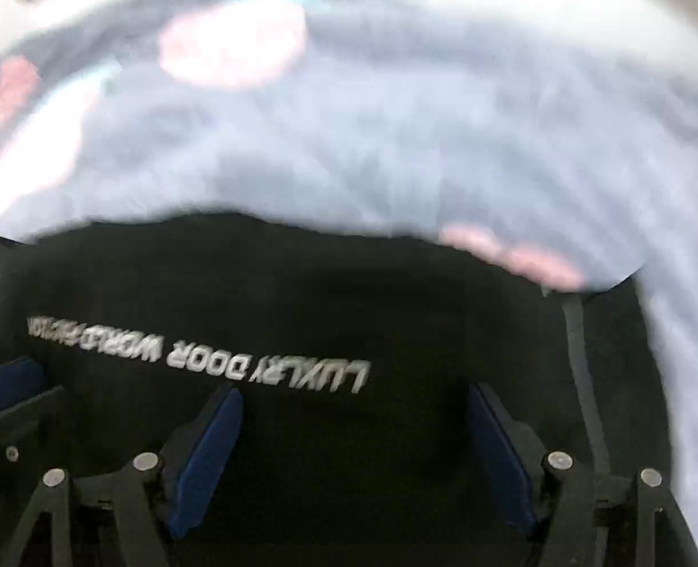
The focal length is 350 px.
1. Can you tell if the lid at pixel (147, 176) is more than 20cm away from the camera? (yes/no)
I don't see the lid anywhere in the frame.
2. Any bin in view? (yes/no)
No
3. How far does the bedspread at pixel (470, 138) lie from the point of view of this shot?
Around 28.6cm
